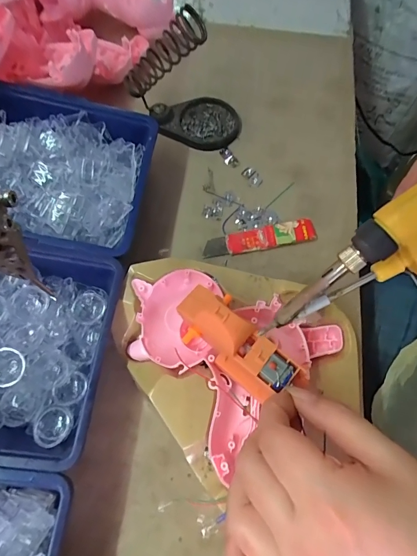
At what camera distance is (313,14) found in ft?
1.513

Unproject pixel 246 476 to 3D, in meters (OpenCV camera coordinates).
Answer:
(0.018, 0.095, 0.167)

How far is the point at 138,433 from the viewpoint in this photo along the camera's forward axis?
270 millimetres

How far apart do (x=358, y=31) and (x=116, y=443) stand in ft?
2.592

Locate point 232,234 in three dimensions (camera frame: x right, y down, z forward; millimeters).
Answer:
(23, -41, 331)

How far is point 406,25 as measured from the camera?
61.2cm

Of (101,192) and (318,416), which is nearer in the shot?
(318,416)

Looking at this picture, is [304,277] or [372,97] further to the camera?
[372,97]

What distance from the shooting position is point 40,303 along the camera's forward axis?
25.6 centimetres

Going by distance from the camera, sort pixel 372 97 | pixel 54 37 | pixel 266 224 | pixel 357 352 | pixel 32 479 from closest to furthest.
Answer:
pixel 32 479
pixel 357 352
pixel 266 224
pixel 54 37
pixel 372 97

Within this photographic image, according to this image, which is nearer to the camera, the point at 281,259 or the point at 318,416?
the point at 318,416

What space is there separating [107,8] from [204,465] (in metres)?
0.460

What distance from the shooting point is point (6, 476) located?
0.672 ft

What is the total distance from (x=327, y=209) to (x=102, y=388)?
0.261m

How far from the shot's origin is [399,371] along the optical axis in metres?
0.358

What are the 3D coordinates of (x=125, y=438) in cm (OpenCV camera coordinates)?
(-6.3, 12.3, 26.8)

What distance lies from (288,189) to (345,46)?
0.216 meters

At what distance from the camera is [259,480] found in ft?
0.529

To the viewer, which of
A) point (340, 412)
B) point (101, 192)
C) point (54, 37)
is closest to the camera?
point (340, 412)

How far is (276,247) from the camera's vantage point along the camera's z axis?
32.6cm

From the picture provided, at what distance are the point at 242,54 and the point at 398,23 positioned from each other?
1.287 ft

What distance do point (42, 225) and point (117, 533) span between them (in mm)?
233

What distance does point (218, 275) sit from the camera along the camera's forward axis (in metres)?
0.266
